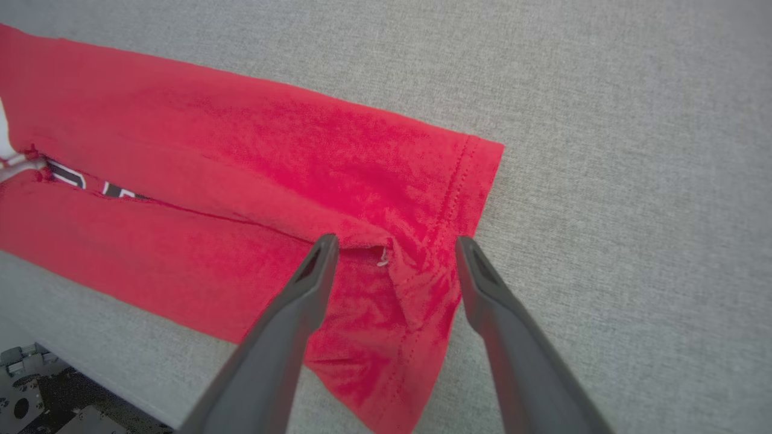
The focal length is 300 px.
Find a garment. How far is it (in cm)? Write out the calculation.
Location: (313, 175)
Edges: (184, 325), (254, 78)
Apparent span = √((254 − 184)² + (325 − 78)²) = 257 px
Physical span ≈ 14.2 cm
Depth = focal length × physical span ÷ apparent span = 300 × 14.2 ÷ 257 = 16.6 cm
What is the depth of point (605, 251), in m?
0.14
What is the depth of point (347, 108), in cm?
15.7
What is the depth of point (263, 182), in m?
0.16
